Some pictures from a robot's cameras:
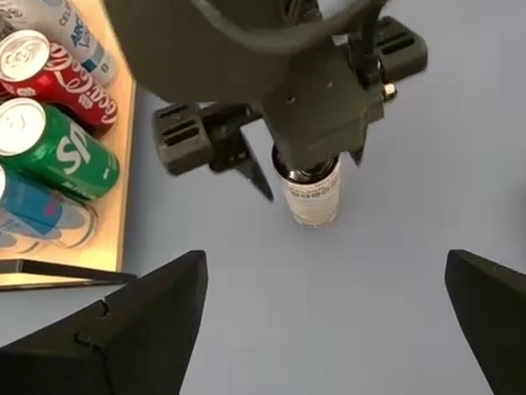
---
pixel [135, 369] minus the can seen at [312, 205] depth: -0.297 m
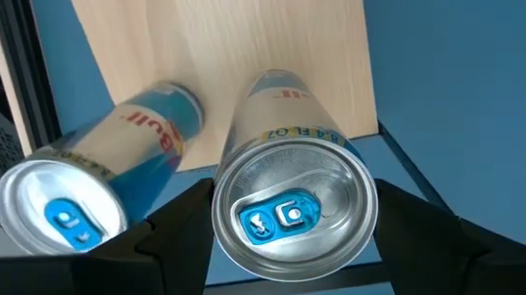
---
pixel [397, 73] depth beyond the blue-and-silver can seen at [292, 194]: 0.174 m
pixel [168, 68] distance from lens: 0.234 m
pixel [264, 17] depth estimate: 0.217 m
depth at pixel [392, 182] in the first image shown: 0.455 m
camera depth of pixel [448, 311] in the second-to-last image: 0.405 m
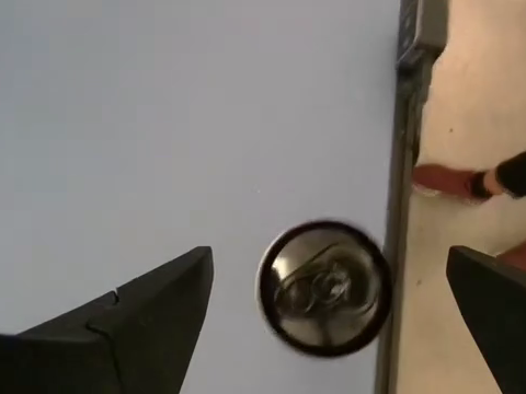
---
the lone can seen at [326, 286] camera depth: 0.144 m
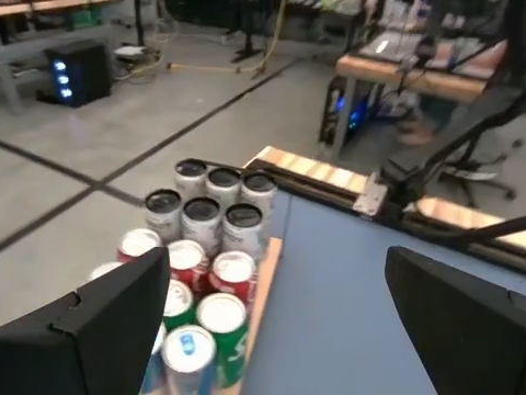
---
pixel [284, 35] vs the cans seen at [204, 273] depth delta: 4.010 m
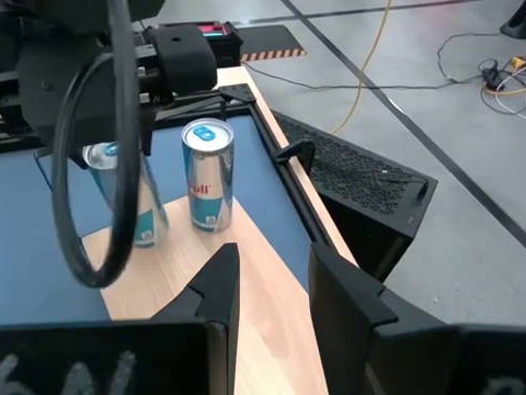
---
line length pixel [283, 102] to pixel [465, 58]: 1.546 m
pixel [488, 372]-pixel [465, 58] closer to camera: Pixel [488, 372]
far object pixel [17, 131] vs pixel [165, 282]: Pixel [165, 282]
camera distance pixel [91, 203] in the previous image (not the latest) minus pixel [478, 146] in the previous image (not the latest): -0.815 m
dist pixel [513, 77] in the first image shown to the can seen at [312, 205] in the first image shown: 0.325 m
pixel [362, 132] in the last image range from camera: 2.001 m
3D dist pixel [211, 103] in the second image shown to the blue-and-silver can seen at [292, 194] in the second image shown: 0.162 m
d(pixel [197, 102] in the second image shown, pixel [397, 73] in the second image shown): 0.170 m
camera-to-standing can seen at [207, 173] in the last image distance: 0.359 m
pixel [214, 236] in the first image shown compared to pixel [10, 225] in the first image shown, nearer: Pixel [10, 225] in the first image shown
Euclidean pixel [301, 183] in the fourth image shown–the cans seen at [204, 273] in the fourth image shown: 0.533 m
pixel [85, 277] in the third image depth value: 0.302 m
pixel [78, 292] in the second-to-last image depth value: 0.073 m
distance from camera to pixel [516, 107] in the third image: 1.065 m
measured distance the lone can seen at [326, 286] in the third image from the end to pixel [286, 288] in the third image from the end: 0.016 m
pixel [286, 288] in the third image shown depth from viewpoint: 0.146 m
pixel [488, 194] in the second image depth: 0.306 m
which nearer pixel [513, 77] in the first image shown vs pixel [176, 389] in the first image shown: Pixel [176, 389] in the first image shown
